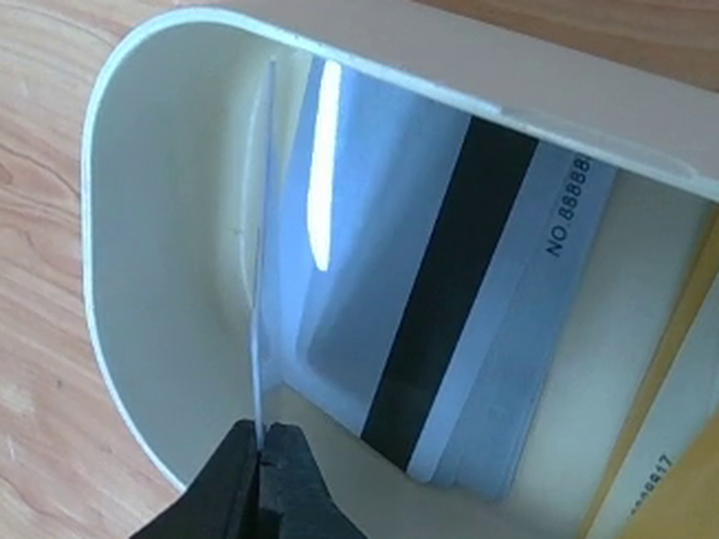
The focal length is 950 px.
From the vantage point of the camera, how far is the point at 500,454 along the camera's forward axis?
0.19 metres

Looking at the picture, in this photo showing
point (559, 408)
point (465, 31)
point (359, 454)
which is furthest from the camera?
point (359, 454)

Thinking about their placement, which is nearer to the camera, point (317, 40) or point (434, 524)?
point (317, 40)

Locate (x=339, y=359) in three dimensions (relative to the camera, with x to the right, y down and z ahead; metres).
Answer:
(-0.004, 0.019, 0.201)

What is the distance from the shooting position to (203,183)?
20.2cm

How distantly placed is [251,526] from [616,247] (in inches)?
3.39

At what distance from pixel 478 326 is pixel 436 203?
24 millimetres

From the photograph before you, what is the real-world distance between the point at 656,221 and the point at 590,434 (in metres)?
0.04

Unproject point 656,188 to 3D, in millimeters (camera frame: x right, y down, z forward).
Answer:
(46, -13, 151)

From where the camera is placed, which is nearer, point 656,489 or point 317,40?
point 317,40

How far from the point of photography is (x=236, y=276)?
21.4 cm

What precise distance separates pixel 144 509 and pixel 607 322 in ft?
0.59

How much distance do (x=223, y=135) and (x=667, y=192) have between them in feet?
0.30

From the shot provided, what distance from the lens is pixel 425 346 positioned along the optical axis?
0.613ft

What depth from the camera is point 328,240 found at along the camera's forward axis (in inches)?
7.61

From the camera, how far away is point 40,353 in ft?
0.96

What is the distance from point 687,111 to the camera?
131 millimetres

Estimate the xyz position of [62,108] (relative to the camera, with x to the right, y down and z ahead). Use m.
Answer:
(-0.078, -0.042, 0.247)

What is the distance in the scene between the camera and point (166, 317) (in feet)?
0.67

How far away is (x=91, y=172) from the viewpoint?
17.6cm

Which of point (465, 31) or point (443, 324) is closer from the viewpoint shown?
point (465, 31)

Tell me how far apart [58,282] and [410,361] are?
0.429 feet

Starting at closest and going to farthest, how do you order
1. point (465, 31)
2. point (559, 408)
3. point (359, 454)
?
point (465, 31) < point (559, 408) < point (359, 454)
